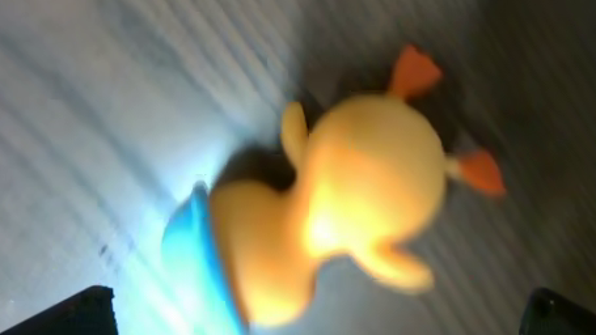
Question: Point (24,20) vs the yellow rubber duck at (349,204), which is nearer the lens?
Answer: The yellow rubber duck at (349,204).

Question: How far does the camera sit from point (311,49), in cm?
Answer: 16.3 cm.

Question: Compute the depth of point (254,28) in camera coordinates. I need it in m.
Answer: 0.164 m.

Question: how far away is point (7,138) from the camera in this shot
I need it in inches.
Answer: 7.2 in.

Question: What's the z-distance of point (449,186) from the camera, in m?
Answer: 0.169 m.

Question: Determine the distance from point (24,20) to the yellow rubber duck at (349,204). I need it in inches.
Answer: 5.9 in.

